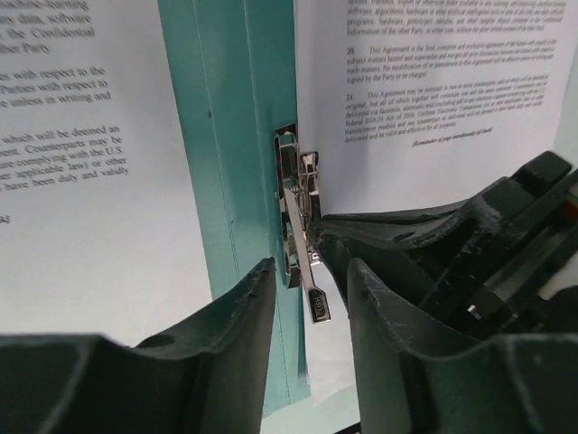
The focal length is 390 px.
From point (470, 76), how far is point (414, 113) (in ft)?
0.14

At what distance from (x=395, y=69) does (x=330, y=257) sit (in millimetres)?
102

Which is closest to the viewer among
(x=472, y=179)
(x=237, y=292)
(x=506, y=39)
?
(x=237, y=292)

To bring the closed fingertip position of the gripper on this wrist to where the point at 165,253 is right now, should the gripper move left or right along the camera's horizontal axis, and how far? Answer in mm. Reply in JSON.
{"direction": "left", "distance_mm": 67}

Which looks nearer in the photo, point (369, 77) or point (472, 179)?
point (369, 77)

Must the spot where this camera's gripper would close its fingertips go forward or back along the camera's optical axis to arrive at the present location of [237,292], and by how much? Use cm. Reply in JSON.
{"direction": "back", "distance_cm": 4.1}

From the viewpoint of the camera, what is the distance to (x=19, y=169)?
152mm

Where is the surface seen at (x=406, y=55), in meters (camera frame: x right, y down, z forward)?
(0.061, -0.083, 0.196)

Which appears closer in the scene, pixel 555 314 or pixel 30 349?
pixel 30 349

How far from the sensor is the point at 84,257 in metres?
0.17

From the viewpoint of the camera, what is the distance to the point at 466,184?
0.26m

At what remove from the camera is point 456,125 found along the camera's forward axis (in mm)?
230

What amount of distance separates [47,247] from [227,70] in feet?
0.35

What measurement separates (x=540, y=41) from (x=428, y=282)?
20.0cm

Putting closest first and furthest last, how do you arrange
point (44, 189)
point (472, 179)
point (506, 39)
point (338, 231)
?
point (44, 189) → point (338, 231) → point (506, 39) → point (472, 179)

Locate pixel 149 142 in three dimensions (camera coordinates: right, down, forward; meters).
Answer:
(-0.058, -0.031, 0.165)

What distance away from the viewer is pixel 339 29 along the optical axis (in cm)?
17.7

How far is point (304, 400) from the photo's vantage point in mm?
285

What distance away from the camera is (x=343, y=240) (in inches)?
7.11

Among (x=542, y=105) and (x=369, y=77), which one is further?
(x=542, y=105)

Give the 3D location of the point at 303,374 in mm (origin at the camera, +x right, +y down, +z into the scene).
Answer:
(11, 111, 272)

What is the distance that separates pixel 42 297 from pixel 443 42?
231 mm

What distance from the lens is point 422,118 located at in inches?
8.52

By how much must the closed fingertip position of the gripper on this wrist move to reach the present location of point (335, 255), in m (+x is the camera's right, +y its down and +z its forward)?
(0.015, 0.000, 0.043)

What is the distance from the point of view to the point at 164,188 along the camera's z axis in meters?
0.18

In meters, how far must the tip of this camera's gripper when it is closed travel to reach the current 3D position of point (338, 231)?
0.04
